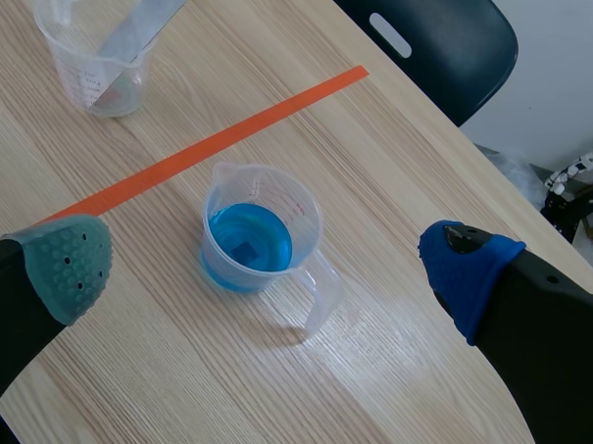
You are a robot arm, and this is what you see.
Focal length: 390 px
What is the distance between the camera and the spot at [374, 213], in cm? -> The spot at [374, 213] sits about 44.6 centimetres away.
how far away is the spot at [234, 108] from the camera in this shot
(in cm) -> The camera is 44.0 centimetres from the spot at [234, 108].
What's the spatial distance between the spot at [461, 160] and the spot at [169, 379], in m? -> Best guess: 0.463 metres.
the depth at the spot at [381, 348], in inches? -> 14.8 inches.
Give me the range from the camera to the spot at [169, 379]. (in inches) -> I'd say 11.9 inches.
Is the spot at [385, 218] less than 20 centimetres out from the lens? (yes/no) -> No.
